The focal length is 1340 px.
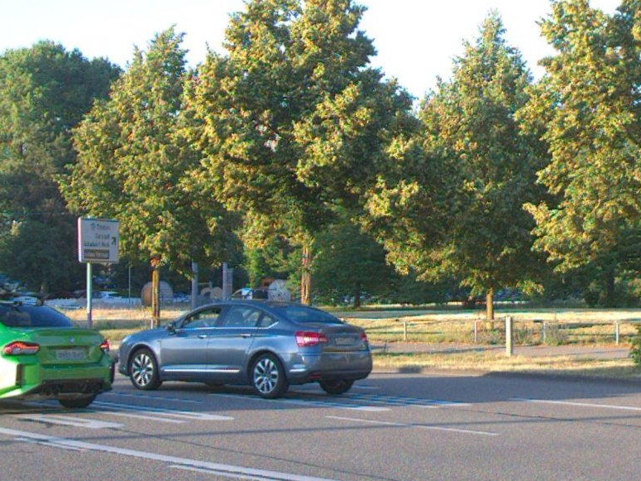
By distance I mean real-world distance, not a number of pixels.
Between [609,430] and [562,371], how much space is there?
10.5m

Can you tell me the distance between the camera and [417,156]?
3251 cm

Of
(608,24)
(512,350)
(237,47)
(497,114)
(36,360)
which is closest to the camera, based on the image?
(36,360)

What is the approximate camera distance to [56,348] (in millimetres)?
16756

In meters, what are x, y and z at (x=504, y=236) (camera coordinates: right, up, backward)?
(5.26, 0.11, -37.94)

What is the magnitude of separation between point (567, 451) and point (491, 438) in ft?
4.64

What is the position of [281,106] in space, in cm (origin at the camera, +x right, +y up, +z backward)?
(-94, 311, -3281)

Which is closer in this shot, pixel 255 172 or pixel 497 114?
pixel 255 172

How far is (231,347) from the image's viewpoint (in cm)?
2126

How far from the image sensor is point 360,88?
32.2m

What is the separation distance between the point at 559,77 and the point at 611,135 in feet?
4.90

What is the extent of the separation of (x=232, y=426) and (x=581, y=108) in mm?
13154

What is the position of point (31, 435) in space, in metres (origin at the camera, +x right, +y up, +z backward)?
(-3.15, -2.03, -14.78)

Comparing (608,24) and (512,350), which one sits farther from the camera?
(512,350)

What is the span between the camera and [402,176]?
32.8 meters

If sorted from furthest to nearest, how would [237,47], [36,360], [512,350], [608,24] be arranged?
[237,47] → [512,350] → [608,24] → [36,360]

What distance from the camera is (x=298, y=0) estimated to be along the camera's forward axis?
34.4 metres

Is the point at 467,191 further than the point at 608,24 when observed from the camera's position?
Yes

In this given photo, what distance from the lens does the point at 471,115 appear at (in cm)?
3942

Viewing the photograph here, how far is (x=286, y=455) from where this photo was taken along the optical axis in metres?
12.8

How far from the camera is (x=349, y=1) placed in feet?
110

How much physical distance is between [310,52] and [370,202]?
377cm

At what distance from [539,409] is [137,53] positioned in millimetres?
29562
